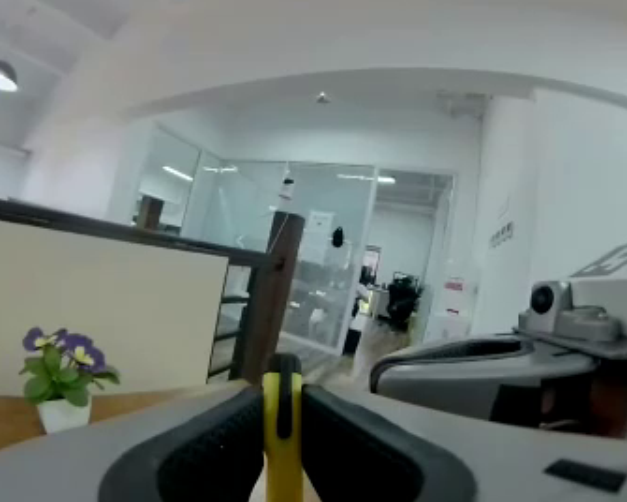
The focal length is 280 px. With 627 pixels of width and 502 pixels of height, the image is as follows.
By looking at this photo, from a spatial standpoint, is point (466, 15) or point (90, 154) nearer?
point (466, 15)

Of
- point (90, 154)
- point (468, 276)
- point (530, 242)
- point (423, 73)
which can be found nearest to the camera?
point (530, 242)

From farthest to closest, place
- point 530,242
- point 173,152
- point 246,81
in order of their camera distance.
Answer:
point 173,152, point 246,81, point 530,242

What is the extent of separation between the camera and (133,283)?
0.65m

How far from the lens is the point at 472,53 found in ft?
3.96

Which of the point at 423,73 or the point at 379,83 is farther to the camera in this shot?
the point at 379,83

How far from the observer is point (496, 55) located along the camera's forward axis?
3.787 ft

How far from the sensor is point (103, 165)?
2.68m

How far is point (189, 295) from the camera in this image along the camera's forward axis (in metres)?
0.85

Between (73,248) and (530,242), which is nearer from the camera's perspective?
(73,248)

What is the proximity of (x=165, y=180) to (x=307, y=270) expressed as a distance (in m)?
2.33

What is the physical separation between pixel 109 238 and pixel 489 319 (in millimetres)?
1924

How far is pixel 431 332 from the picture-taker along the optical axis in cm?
215.3

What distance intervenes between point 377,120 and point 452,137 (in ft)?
3.05

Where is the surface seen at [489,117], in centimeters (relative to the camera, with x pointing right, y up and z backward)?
(184.4, 136.3, -255.9)

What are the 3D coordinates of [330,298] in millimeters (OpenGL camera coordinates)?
(214, -594, -3493)

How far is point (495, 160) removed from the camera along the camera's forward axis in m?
2.20

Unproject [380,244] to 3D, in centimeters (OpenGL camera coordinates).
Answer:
(105.1, 10.1, -437.6)

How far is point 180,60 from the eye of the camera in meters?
2.11

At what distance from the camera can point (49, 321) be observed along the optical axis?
0.44m

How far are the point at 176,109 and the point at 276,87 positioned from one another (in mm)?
1212

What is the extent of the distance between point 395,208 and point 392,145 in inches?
48.38

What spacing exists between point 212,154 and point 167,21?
78.00 inches
